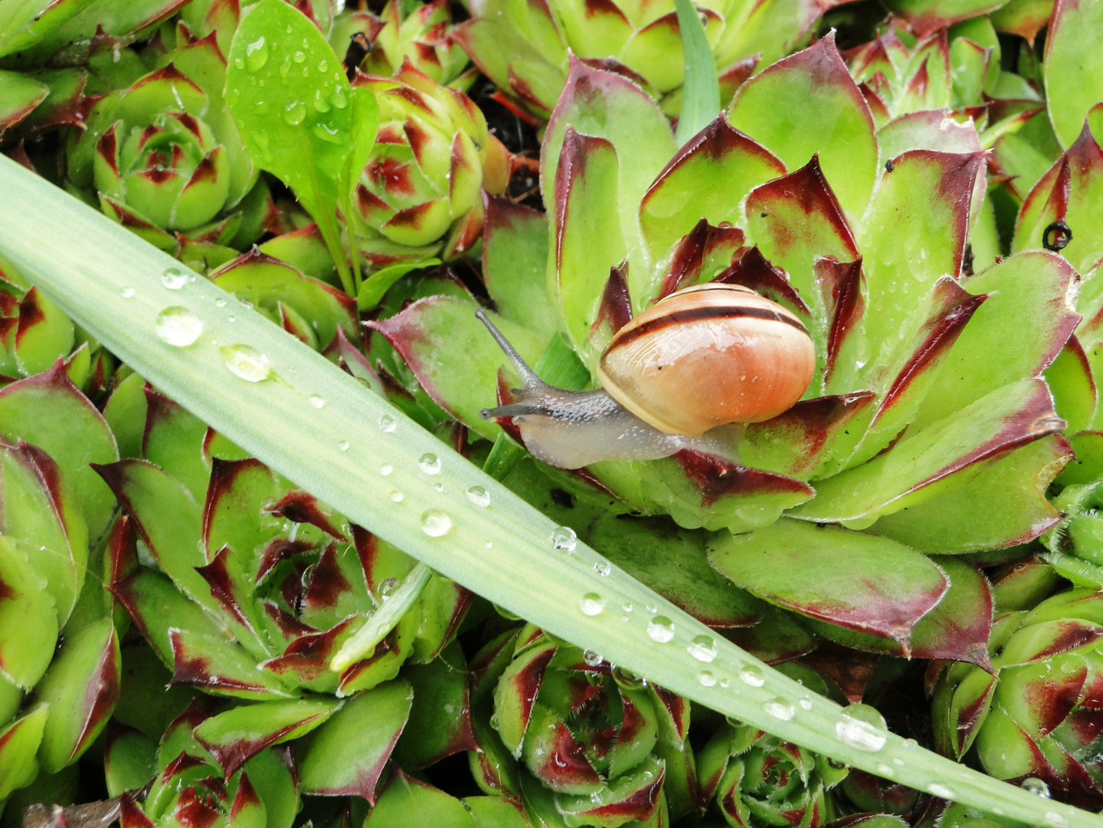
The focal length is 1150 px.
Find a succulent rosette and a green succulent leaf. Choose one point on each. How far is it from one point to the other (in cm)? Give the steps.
Succulent rosette: at (862, 313), depth ≈ 11.2 cm
Green succulent leaf: at (832, 575), depth ≈ 10.7 cm
Difference in the image plane ≈ 2.5 cm
Depth difference = 11.2 − 10.7 = 0.5 cm
Total distance = √(difference in the image plane² + depth difference²) = √(2.5² + 0.5²) = 2.5 cm
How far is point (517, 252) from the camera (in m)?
0.14
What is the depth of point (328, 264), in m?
0.14
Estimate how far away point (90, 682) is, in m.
0.11
